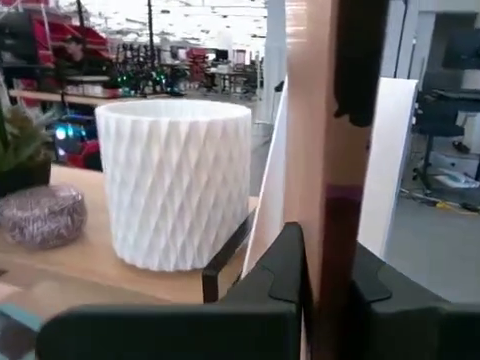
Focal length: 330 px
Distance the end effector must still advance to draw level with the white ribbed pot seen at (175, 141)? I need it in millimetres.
about 102 mm

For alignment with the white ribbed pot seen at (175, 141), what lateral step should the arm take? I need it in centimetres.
7.7 cm left

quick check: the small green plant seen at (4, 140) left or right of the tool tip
left

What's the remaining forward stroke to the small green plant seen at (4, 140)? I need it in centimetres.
about 18.3 cm

